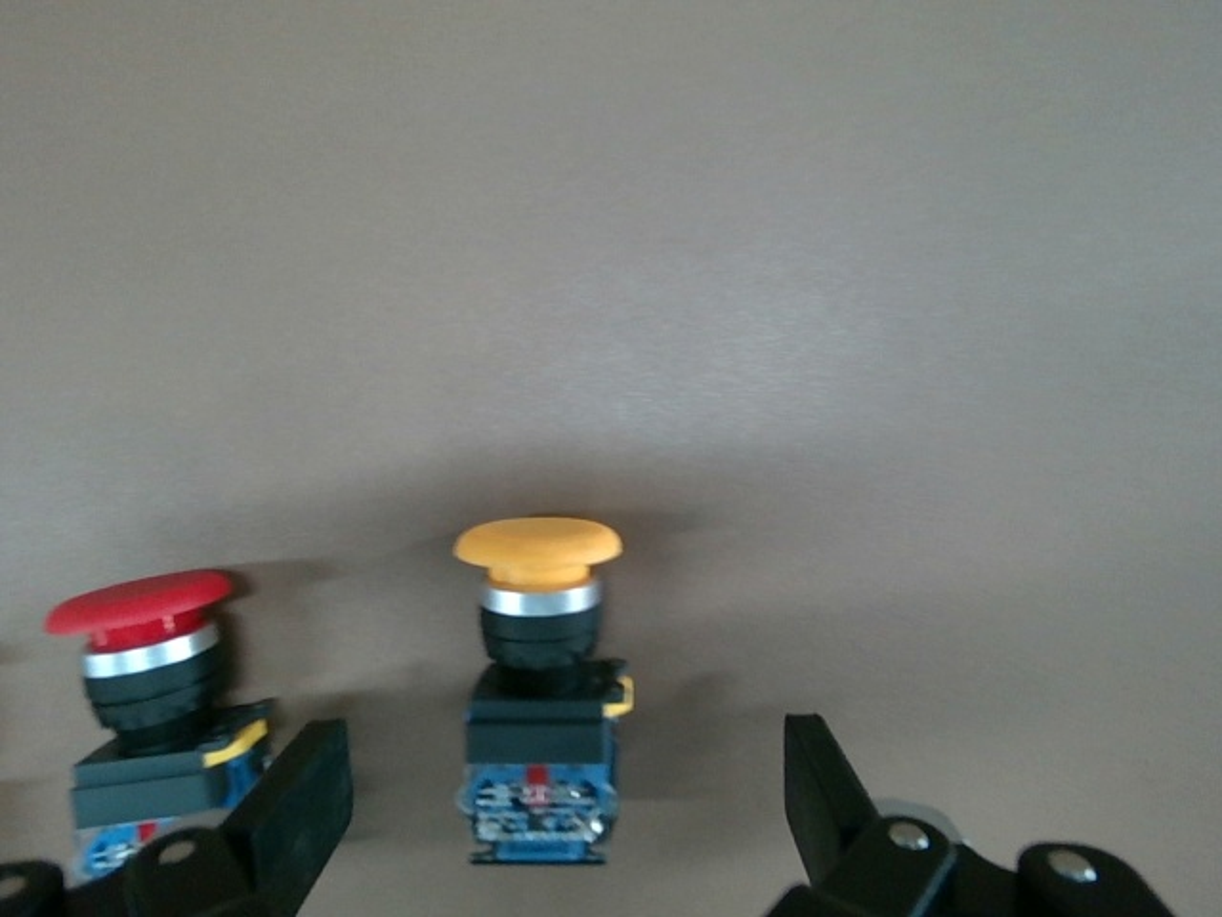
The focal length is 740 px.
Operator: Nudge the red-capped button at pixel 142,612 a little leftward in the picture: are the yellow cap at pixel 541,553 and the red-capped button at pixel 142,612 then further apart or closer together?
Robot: further apart
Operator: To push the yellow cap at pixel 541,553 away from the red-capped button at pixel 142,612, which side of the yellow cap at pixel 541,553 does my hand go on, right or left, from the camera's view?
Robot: left
